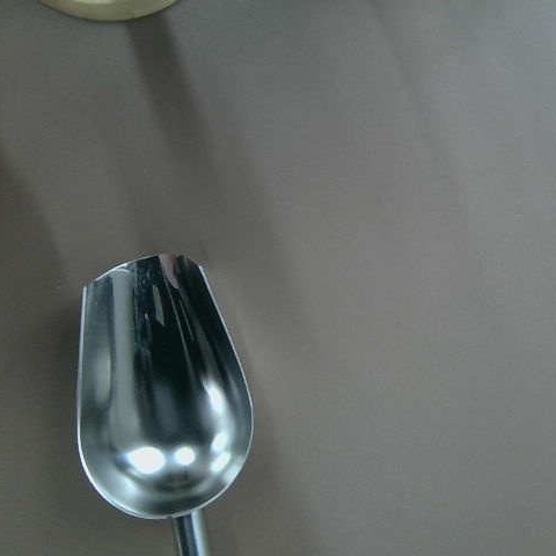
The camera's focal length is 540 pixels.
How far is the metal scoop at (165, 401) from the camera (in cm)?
30.7
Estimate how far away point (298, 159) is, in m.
0.337
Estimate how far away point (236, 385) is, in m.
0.310
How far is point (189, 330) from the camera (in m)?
0.317
